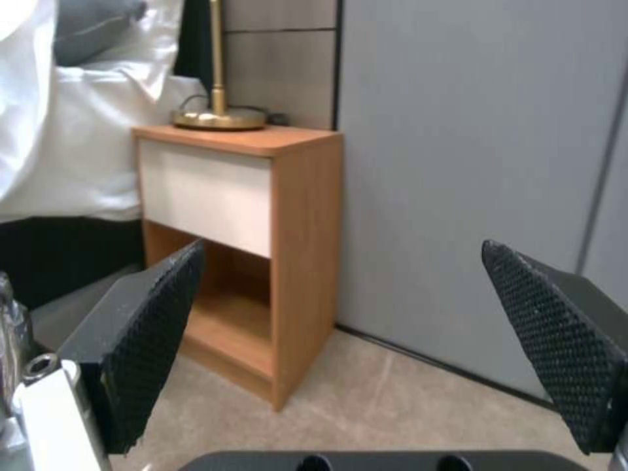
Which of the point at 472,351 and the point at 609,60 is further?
the point at 472,351

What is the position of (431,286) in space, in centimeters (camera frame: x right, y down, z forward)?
(30.8, 9.6, 83.1)

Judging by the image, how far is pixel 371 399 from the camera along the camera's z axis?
771mm

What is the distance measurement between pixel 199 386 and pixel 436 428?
0.560 meters

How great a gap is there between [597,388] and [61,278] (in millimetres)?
835

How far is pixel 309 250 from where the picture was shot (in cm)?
73.6

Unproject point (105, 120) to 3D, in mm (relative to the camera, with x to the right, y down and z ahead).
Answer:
(-443, -187, 673)

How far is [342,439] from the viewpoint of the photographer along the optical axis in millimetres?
677

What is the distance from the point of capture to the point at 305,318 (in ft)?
2.517

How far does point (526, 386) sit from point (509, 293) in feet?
2.824

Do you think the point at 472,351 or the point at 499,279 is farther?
the point at 472,351

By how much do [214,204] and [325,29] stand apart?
445mm

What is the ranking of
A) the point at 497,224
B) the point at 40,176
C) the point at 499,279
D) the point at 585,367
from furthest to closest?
the point at 497,224 > the point at 40,176 > the point at 499,279 > the point at 585,367

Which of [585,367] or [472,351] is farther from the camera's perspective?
[472,351]

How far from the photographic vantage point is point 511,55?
25.67 inches

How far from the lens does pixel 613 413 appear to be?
7.2 centimetres

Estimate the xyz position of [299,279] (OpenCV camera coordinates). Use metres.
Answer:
(-0.031, 0.071, 0.710)

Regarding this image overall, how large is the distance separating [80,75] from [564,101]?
971mm

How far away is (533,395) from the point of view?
78.0cm

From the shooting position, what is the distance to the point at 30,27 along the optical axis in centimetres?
48.1

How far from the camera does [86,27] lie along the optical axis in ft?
2.105

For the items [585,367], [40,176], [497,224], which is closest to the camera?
[585,367]

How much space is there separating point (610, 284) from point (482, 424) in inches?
13.82
